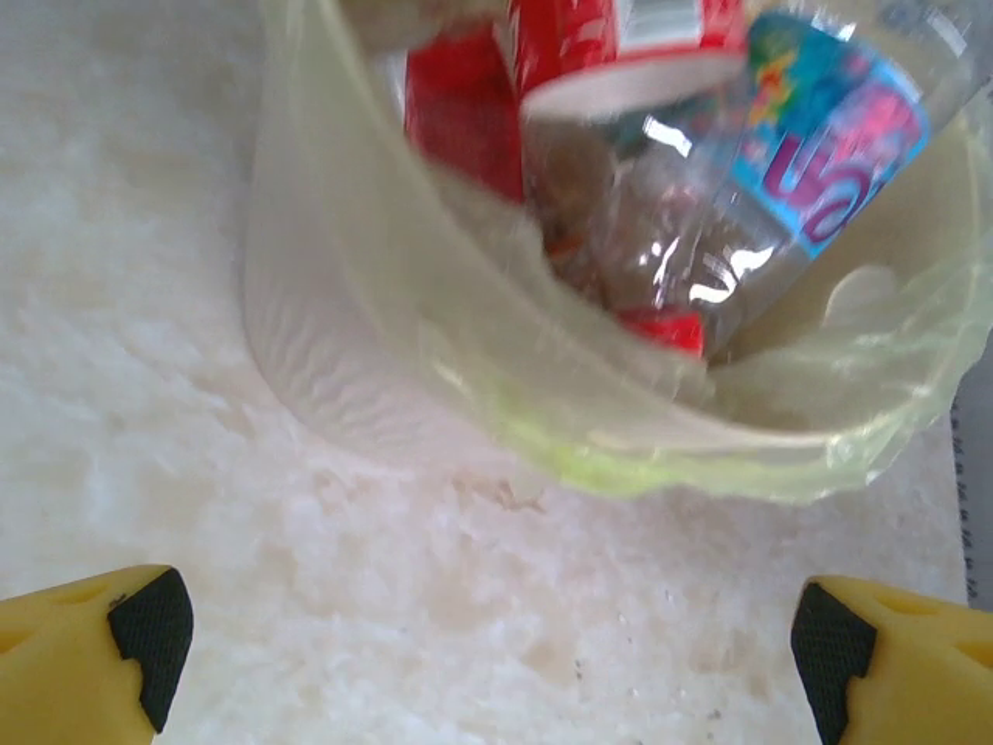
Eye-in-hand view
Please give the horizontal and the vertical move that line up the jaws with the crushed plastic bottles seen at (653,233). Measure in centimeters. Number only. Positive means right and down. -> (5.2, -2.8)
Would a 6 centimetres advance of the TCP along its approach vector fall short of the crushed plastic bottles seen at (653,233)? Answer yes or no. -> Yes.
